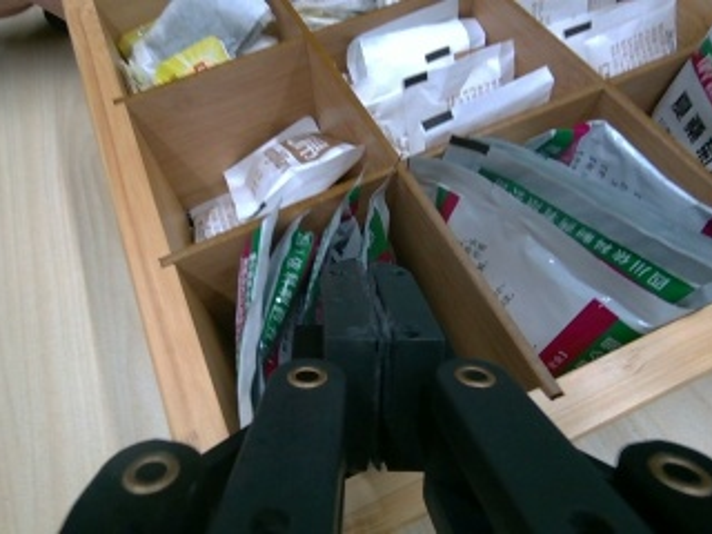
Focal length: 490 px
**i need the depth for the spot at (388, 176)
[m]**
0.138 metres

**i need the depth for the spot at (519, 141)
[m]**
0.147 metres

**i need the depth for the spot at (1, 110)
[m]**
0.265 metres

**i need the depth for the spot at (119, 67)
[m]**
0.176 metres

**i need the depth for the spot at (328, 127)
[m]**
0.185 metres

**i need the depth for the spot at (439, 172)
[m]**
0.138 metres

